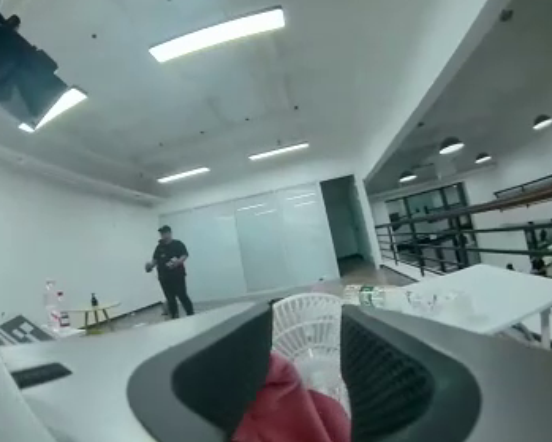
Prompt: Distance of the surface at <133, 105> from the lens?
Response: 10.9 ft

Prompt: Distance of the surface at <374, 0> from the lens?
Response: 6.1 ft

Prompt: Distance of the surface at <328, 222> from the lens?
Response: 17.1 ft

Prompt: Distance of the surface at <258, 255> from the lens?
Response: 17.7 ft

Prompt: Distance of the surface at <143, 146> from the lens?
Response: 15.5 ft

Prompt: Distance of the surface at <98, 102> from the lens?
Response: 9.9 ft

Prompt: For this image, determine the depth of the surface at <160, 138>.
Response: 15.0 ft

